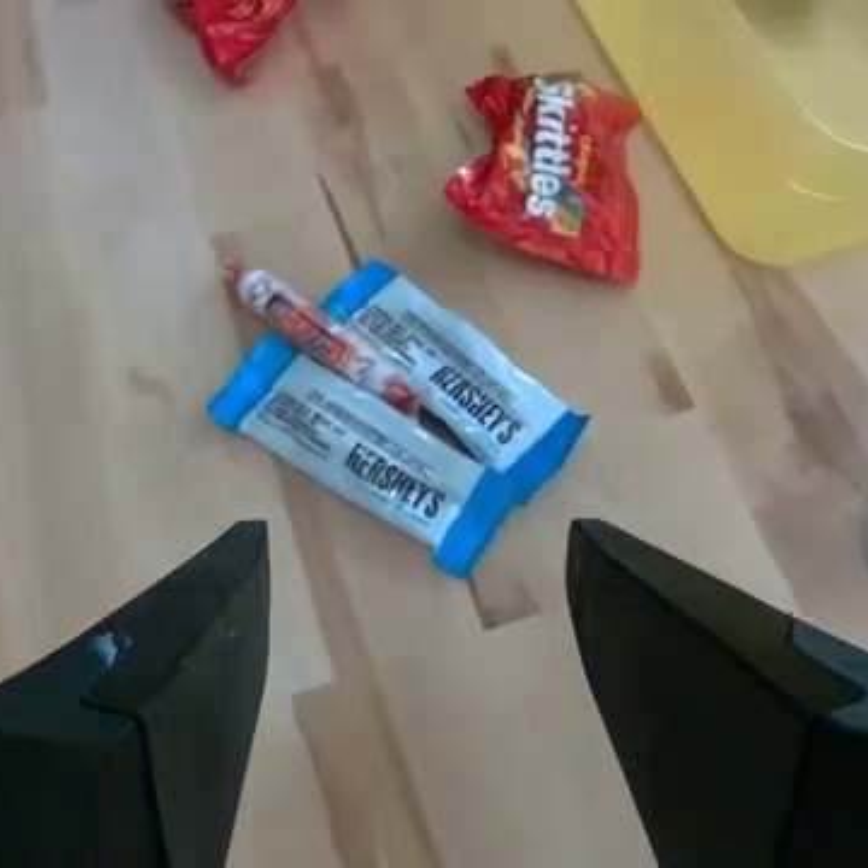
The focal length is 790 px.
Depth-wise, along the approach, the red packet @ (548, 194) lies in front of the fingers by 17.5 cm.
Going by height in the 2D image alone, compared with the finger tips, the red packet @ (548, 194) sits higher.
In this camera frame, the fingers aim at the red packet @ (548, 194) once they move up.
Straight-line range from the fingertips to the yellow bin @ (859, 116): 28.2 cm.
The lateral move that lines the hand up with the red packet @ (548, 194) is 5.0 cm right.
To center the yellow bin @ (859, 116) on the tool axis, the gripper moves 17.2 cm right and 6.3 cm up.
